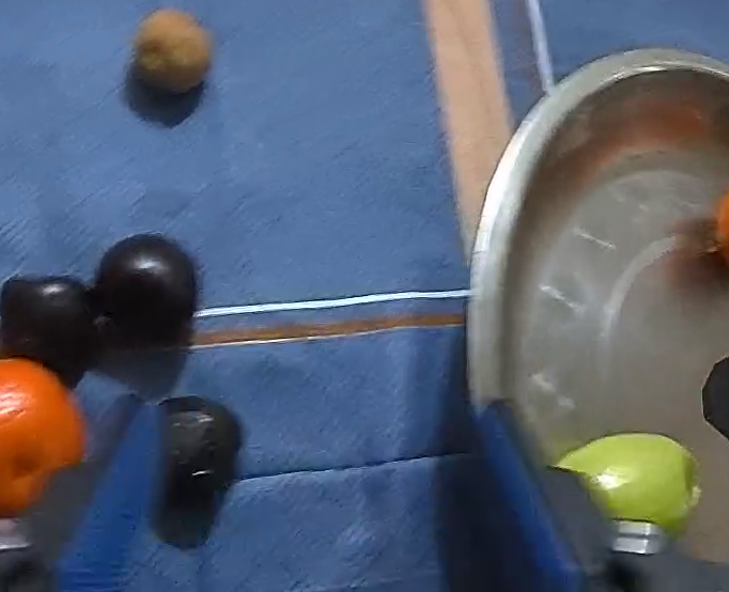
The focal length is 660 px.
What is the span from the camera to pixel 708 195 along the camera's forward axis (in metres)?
0.237

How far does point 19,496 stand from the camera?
122 mm

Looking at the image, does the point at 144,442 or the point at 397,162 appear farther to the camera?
the point at 397,162

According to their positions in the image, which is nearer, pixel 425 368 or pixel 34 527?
pixel 34 527

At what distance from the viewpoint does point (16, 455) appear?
0.398 ft

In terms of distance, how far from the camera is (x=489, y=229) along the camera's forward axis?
0.167 m

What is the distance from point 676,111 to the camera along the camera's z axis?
221mm

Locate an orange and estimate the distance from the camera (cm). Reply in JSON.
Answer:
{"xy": [1, 450], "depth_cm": 12.0}

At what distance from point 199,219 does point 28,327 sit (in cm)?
5.8

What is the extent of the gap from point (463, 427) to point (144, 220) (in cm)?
10.6

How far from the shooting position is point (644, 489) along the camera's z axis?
0.156m

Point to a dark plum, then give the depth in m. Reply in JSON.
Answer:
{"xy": [199, 445], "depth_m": 0.146}

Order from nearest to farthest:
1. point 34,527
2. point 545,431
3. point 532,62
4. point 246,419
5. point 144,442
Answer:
1. point 34,527
2. point 144,442
3. point 246,419
4. point 545,431
5. point 532,62

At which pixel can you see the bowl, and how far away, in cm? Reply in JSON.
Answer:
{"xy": [501, 231], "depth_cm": 16.7}

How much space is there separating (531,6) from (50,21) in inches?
6.88

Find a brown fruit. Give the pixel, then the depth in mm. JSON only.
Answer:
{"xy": [172, 49], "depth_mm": 170}

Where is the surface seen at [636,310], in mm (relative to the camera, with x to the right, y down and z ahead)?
(94, 6, 214)

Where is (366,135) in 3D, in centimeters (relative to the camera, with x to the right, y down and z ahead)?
(0.1, -4.9, 19.8)

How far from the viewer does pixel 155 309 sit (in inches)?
5.98

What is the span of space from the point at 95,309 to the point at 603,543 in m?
0.125

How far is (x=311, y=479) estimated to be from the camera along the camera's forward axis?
0.549 ft
